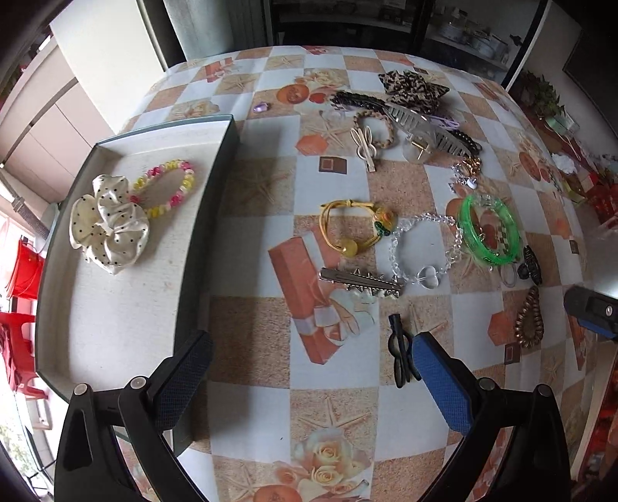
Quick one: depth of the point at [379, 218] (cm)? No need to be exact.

18 cm

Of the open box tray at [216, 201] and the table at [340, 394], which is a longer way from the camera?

The open box tray

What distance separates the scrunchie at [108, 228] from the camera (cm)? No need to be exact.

15 cm

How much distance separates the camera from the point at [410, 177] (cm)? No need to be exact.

20 cm

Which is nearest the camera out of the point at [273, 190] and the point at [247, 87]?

The point at [273, 190]

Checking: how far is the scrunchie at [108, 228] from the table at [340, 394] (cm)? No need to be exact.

23 cm

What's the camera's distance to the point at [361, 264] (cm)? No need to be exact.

18 cm

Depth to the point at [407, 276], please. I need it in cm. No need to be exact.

17 cm

